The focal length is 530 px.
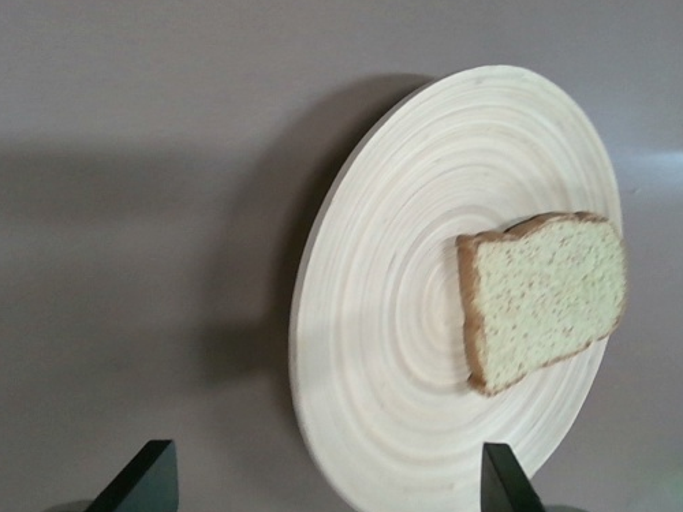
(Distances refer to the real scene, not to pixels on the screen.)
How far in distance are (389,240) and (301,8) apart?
134 millimetres

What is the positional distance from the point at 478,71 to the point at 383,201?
3.71 inches

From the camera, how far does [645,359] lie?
22.91 inches

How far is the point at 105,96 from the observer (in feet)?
0.778

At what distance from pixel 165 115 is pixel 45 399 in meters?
0.140

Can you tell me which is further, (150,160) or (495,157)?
(495,157)

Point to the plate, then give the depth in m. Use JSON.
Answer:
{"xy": [385, 351], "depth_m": 0.326}

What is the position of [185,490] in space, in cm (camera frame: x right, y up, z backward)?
(-8.4, -12.6, -28.2)

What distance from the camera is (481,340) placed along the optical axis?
0.358m

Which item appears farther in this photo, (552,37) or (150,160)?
(552,37)

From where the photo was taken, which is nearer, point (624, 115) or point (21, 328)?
point (21, 328)

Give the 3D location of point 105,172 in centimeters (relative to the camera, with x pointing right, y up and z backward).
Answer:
(-10.5, 3.7, -24.1)

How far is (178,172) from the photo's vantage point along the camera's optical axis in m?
0.259

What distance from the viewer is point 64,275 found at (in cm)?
23.6

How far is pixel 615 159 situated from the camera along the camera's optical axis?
0.486m

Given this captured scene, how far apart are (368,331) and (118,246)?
14.3cm

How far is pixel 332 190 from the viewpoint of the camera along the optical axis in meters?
0.262

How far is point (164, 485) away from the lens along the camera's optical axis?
143 mm
